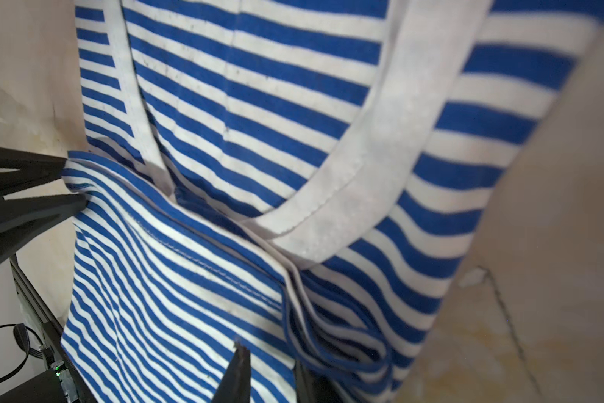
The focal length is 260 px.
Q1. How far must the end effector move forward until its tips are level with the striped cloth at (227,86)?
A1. around 3.8 centimeters

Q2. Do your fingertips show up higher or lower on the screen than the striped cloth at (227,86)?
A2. lower

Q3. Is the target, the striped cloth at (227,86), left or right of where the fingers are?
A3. left

